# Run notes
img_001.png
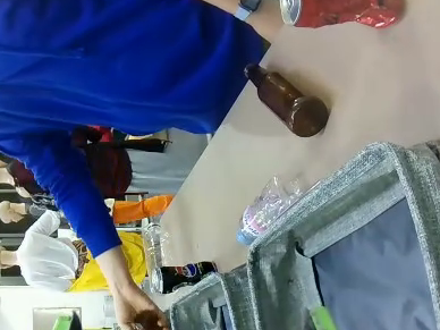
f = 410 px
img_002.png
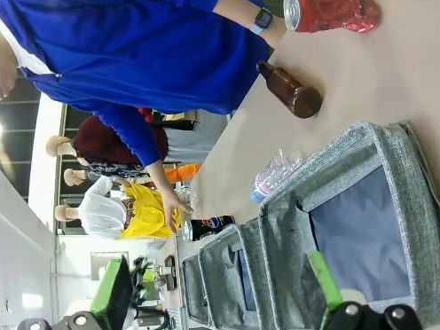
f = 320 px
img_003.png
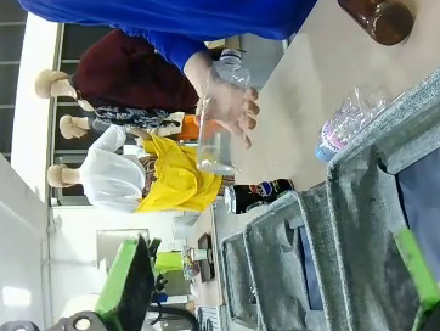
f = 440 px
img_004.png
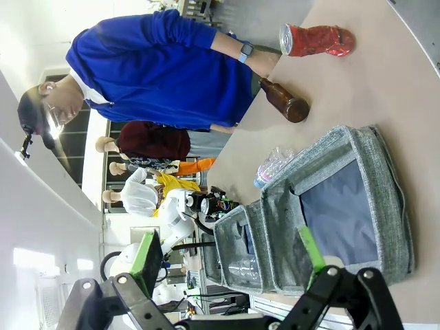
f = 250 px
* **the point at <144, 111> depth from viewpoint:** 77.6cm
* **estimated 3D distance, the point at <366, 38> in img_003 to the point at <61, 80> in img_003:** 213.9cm
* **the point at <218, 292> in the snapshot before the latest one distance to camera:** 234.9cm
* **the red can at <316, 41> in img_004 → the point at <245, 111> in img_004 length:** 50.9cm
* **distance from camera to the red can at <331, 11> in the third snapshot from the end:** 33.7cm
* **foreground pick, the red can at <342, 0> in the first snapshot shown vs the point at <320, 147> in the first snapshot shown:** the red can at <342, 0> in the first snapshot shown
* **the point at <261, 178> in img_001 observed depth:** 66.9cm
